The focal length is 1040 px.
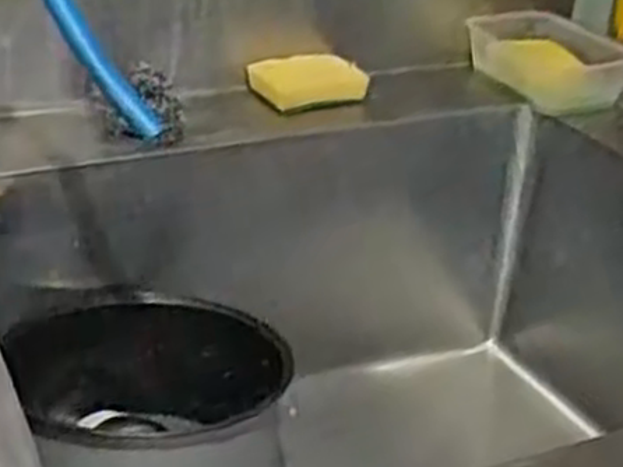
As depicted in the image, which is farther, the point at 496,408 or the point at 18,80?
the point at 496,408

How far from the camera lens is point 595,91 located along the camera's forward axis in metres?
1.092

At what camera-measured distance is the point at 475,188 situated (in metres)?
1.160

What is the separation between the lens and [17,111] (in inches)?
37.06

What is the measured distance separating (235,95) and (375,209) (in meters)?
0.274

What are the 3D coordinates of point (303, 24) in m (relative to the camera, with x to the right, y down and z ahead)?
(-0.008, -0.221, 1.095)

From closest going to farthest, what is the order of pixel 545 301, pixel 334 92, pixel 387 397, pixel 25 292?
pixel 25 292, pixel 334 92, pixel 545 301, pixel 387 397

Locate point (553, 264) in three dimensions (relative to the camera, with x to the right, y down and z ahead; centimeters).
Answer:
(25.5, 3.3, 112.2)

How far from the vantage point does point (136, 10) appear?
99.5cm

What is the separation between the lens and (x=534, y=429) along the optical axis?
119.0 centimetres

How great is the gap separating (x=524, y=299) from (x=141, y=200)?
46.4 cm

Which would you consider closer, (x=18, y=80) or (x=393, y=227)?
(x=18, y=80)

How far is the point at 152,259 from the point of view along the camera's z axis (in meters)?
0.960

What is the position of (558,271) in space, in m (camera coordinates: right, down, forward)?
(0.259, 0.040, 1.121)

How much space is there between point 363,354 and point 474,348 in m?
0.153

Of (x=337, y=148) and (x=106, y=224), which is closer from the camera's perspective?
(x=106, y=224)

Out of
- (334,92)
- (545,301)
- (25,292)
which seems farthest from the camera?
(545,301)

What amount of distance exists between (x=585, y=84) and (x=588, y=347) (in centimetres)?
27.6

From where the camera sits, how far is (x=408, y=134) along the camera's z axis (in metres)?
1.191

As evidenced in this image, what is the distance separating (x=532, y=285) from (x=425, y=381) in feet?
0.672

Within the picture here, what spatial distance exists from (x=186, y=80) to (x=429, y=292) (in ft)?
1.338

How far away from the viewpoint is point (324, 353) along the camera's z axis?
134.4 centimetres

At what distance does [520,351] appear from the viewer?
1196mm
